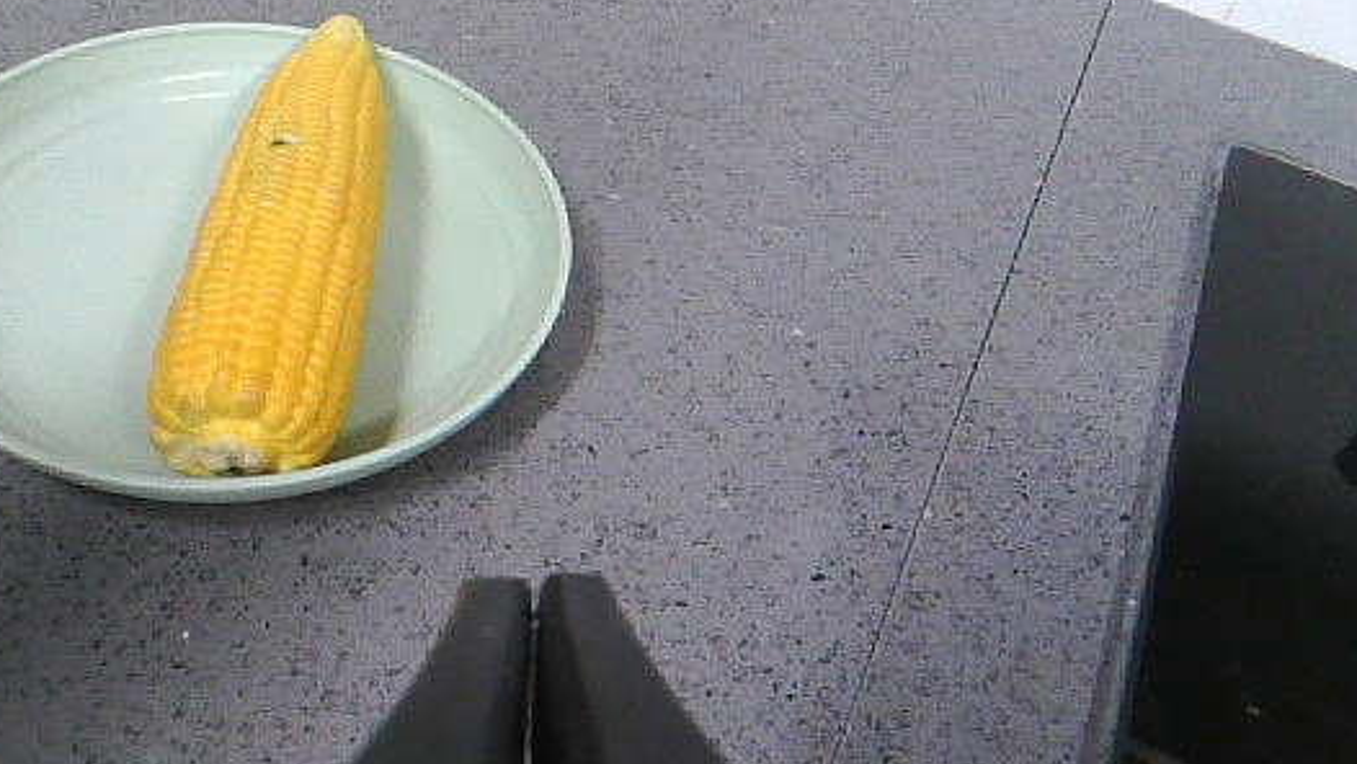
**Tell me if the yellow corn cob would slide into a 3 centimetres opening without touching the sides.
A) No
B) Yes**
A

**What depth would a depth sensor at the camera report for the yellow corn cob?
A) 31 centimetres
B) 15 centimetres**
A

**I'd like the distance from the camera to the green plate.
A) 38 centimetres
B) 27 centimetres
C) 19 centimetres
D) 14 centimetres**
A

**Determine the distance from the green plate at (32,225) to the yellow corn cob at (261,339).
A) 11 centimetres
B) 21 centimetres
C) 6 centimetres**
A

